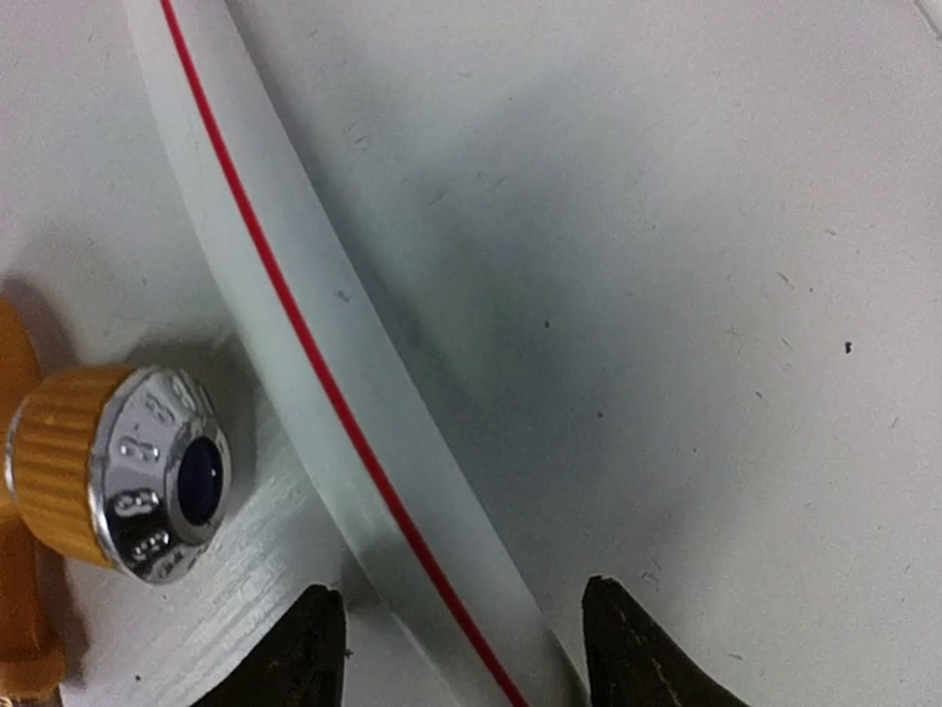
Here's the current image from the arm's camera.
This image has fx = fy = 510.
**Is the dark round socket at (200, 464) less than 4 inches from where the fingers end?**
Yes.

